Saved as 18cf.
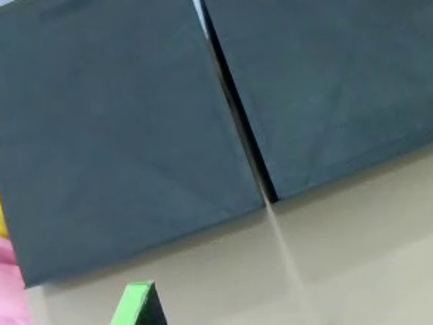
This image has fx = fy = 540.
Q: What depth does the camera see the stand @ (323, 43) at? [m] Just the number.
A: 0.447
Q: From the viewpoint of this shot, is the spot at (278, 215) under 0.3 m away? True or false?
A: false
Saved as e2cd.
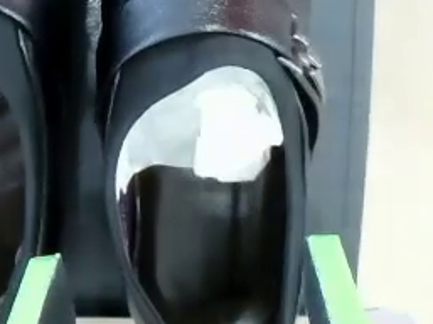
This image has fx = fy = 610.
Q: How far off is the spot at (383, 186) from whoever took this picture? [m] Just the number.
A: 0.365
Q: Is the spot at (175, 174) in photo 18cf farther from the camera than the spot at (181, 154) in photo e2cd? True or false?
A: true
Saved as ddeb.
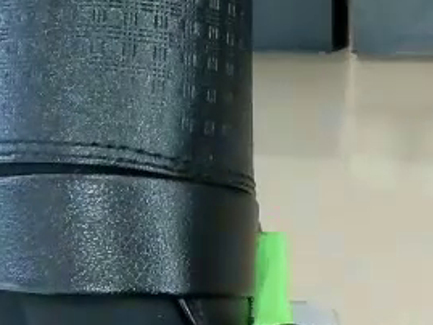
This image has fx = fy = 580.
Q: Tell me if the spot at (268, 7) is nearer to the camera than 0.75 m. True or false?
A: true
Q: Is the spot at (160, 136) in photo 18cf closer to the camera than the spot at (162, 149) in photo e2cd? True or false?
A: false
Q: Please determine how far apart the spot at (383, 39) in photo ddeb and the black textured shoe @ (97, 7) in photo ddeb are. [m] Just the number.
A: 0.268
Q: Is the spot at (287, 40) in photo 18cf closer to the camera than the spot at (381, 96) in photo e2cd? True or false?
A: false
